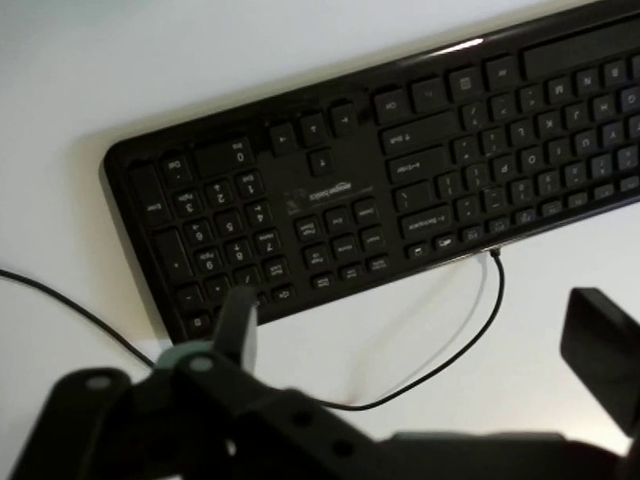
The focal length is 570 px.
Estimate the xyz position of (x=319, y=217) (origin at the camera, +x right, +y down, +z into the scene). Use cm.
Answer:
(-0.1, -1.4, 35.5)

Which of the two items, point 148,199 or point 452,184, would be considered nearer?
point 148,199

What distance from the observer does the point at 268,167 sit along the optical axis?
0.340 m

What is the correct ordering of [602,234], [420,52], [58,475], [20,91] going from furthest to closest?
1. [602,234]
2. [420,52]
3. [20,91]
4. [58,475]

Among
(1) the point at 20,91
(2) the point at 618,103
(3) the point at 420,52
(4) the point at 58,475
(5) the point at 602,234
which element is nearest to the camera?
(4) the point at 58,475

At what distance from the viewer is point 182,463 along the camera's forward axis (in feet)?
0.376

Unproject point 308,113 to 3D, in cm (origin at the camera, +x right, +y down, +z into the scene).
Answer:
(-0.7, -7.4, 33.5)

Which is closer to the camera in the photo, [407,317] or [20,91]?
[20,91]

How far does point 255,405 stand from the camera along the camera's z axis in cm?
9.4

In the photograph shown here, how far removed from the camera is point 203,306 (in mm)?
354

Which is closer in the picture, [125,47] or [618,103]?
[125,47]

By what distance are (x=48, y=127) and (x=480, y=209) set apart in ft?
0.874

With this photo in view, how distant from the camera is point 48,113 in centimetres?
31.6

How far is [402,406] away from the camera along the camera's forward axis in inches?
17.18

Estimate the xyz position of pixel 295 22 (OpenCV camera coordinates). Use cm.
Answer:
(-1.4, -12.4, 32.8)

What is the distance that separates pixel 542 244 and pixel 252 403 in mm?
360

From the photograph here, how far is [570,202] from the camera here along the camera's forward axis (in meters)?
0.382

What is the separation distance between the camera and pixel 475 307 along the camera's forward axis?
418mm

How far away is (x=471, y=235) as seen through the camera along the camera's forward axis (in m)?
0.376

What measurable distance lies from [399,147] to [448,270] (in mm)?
103

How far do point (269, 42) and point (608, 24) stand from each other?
20.4 cm

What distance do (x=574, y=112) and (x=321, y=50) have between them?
0.533 feet

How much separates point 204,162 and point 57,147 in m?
0.084
